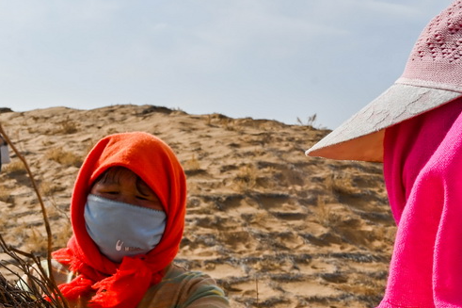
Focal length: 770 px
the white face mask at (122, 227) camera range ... 126 cm
